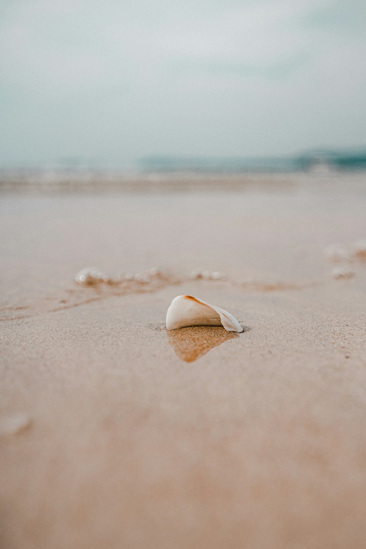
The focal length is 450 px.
Along the camera's viewing axis, the seashell seen at (198, 315) is 236 millimeters out.
The photo places point (340, 379) at a depth of 193 millimeters.
The range from the camera to point (236, 415) is 173 millimeters.
The camera sees point (153, 413) at a depth of 173 millimeters.
In camera coordinates, point (355, 397) has a depth of 181 millimeters.
